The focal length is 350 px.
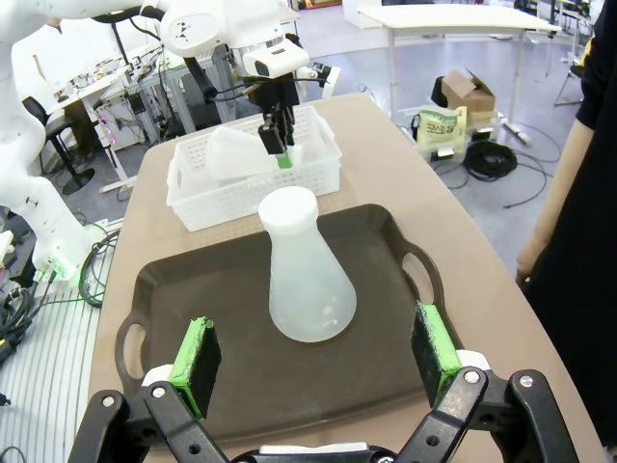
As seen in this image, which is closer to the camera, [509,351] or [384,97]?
[509,351]

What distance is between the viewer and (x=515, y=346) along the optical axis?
1.126 feet

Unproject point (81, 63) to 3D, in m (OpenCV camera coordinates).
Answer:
(-1.614, -1.260, 1.874)

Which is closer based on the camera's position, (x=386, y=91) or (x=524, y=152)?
(x=524, y=152)

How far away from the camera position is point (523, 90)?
8.582ft

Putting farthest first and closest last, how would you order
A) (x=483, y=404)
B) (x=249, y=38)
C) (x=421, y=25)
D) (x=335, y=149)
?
(x=421, y=25) > (x=335, y=149) > (x=249, y=38) > (x=483, y=404)

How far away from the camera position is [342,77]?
312.6 centimetres

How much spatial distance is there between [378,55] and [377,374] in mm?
3902

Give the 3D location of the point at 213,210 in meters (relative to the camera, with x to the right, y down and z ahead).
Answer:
(-0.153, -0.049, 0.544)

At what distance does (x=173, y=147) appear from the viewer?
816mm

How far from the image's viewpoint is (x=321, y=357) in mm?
381

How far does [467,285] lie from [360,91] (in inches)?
111.07

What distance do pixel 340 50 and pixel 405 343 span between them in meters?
4.174

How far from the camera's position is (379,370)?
1.171ft

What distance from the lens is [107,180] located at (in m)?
2.552

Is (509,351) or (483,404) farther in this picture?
(509,351)

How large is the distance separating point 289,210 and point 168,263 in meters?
0.288

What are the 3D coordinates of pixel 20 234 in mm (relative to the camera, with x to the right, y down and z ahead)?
(-2556, -58, 2348)

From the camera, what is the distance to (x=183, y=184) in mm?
603

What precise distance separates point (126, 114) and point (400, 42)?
329.3 centimetres

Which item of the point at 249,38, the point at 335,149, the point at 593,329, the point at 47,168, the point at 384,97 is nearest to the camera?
the point at 593,329

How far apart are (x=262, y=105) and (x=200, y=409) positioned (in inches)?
18.96

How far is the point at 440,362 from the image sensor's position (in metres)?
0.101
